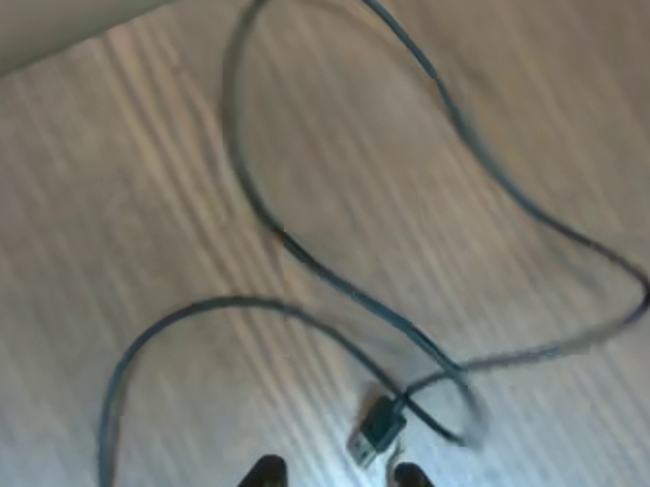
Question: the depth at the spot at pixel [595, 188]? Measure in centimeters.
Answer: 29.2 centimeters

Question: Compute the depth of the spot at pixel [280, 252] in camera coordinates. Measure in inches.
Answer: 11.0 inches

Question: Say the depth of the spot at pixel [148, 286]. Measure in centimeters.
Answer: 27.3 centimeters

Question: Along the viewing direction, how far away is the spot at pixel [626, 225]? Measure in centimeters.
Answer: 29.0 centimeters

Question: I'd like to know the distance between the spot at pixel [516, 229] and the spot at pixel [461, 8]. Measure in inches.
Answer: 4.3 inches

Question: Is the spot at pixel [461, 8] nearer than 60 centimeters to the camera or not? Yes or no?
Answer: Yes

